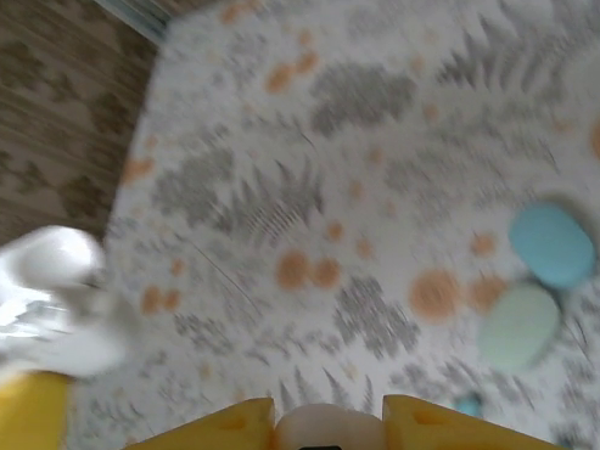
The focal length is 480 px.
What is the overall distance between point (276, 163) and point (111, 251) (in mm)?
301

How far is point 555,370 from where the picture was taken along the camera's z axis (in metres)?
0.295

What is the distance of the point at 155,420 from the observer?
1.676 feet

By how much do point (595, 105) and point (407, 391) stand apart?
250mm

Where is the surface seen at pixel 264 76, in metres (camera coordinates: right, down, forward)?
(-0.042, -0.179, 0.580)

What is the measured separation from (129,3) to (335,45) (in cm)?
43.5

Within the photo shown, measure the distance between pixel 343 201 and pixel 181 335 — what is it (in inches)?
9.37

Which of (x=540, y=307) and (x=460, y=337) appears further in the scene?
(x=460, y=337)

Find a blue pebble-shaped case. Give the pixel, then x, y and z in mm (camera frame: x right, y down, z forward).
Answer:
(551,243), at (162, 12, 297)

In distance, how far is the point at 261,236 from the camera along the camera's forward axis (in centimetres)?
49.8

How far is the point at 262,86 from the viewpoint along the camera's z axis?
0.576 m

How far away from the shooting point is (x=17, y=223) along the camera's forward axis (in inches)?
26.52

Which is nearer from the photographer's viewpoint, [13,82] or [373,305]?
[373,305]

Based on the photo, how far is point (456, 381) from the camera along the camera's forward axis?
331mm

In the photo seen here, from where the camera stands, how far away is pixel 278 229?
1.595 ft

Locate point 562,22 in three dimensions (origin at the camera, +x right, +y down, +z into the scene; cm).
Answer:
(20.7, -16.0, 36.6)

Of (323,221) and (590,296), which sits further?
(323,221)

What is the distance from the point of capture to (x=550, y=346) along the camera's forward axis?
0.987 feet
